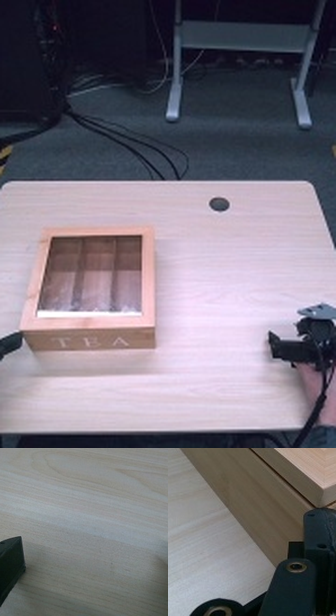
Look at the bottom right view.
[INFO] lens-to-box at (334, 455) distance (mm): 93
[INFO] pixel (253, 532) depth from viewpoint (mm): 181
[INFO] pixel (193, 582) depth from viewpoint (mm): 168
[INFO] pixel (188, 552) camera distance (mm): 182
